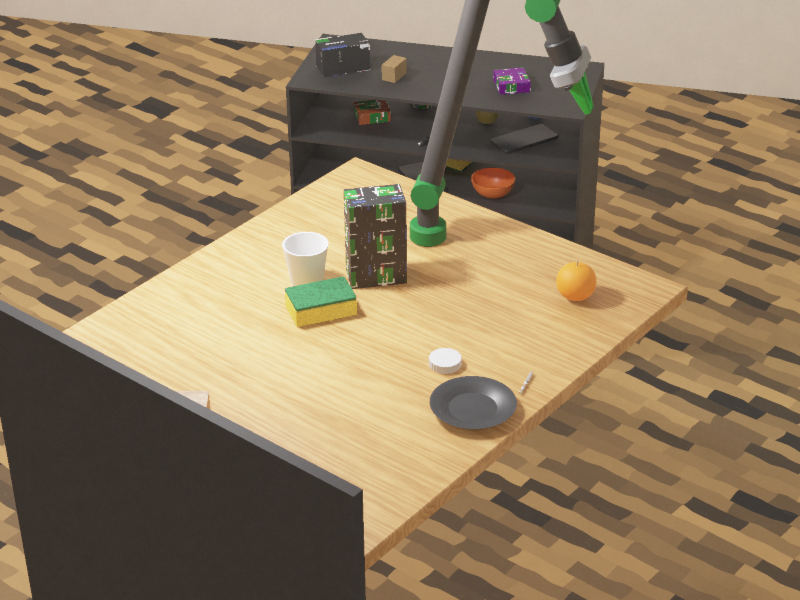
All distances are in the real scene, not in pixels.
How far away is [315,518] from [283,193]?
2751 mm

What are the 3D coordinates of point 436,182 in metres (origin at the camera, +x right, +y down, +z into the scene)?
(0.066, -0.213, 3.075)

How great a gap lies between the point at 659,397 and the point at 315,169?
3.434 feet

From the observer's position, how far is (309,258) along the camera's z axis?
2.96 metres

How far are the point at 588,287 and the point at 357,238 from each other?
41.2cm

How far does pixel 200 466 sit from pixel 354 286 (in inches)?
23.01

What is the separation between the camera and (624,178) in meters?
5.14

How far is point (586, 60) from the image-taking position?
2898 mm

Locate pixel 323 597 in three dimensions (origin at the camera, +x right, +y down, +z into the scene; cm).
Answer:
(-11.3, 43.9, 249.7)

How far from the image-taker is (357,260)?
2.99 metres

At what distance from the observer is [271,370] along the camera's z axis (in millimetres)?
2820

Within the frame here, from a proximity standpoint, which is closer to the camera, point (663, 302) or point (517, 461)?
point (663, 302)

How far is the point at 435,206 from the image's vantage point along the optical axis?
310.8 cm

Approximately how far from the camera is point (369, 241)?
2.97 m

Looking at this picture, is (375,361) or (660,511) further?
(660,511)

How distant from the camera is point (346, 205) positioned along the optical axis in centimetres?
296.1

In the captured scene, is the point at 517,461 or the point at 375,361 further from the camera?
the point at 517,461
